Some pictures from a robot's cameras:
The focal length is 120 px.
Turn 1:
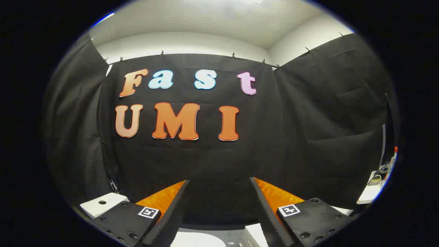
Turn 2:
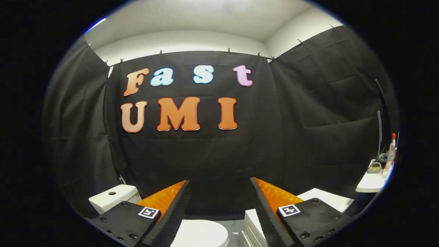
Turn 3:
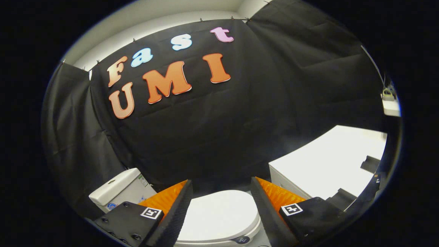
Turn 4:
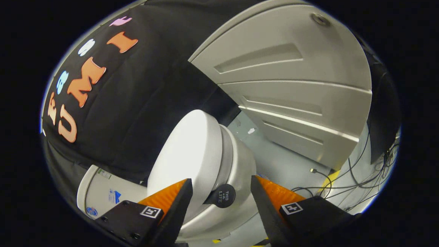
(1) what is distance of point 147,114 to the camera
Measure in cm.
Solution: The scene depth at point 147,114 is 70.4 cm.
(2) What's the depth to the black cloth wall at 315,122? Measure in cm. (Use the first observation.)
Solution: Seen from the camera, the black cloth wall at 315,122 lies at a depth of 87.6 cm.
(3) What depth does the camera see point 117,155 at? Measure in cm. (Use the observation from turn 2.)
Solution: Seen from the camera, point 117,155 lies at a depth of 98.0 cm.
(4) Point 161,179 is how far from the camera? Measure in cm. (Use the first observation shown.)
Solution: The scene depth at point 161,179 is 90.0 cm.
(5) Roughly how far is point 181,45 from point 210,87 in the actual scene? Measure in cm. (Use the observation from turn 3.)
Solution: The 3D distance between point 181,45 and point 210,87 comes to 62.1 cm.
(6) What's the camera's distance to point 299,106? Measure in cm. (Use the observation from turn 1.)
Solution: Point 299,106 has a depth from the camera of 106.5 cm.
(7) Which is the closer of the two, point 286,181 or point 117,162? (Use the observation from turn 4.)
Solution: Of point 286,181 and point 117,162, the lower depth value goes to point 286,181.
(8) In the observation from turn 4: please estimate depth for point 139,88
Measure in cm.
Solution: The estimated depth of point 139,88 from the camera is 61.7 cm.
